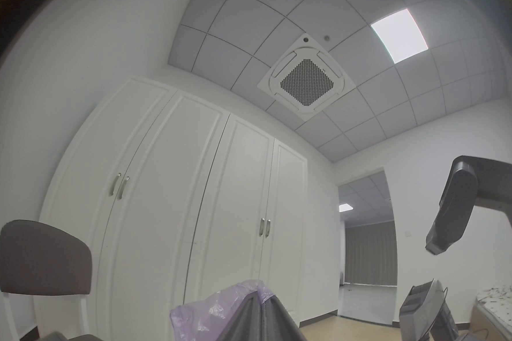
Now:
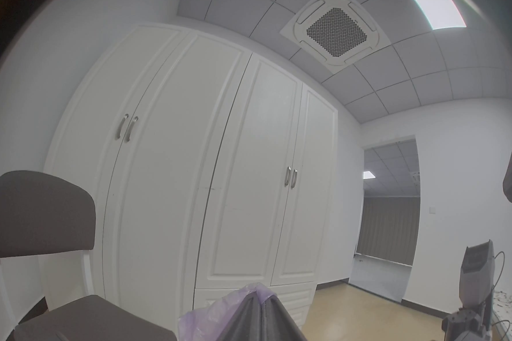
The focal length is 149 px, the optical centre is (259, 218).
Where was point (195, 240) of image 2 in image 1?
[180, 288]
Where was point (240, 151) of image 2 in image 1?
[219, 207]
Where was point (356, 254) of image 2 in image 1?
[344, 284]
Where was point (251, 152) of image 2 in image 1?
[228, 208]
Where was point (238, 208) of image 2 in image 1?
[218, 259]
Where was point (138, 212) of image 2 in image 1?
[129, 263]
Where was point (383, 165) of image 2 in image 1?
[358, 196]
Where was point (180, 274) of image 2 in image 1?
[167, 319]
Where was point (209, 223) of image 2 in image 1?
[193, 273]
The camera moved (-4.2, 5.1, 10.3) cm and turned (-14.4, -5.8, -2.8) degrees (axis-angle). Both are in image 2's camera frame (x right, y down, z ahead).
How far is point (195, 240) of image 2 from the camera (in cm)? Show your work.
In image 1: (180, 288)
Lens distortion: too large to triangulate
Estimated depth ≈ 58.1 cm
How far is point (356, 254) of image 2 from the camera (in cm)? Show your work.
In image 1: (344, 284)
Lens distortion: too large to triangulate
Estimated depth ≈ 598.7 cm
